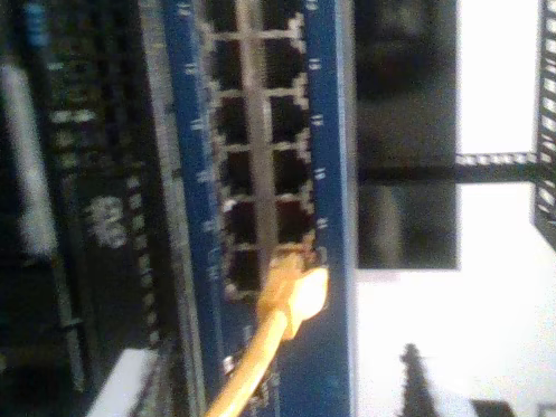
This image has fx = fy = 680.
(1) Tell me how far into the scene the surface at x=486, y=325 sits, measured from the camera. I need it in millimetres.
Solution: 3801mm
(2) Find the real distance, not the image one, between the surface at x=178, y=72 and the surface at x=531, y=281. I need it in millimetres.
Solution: 3796mm
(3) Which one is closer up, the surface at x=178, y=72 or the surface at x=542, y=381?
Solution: the surface at x=178, y=72
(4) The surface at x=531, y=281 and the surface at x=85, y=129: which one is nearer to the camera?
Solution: the surface at x=85, y=129
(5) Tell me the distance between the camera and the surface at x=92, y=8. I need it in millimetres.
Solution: 165mm
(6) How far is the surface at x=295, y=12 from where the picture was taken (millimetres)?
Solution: 171mm
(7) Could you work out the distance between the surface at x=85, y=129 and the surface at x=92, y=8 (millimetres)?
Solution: 29mm
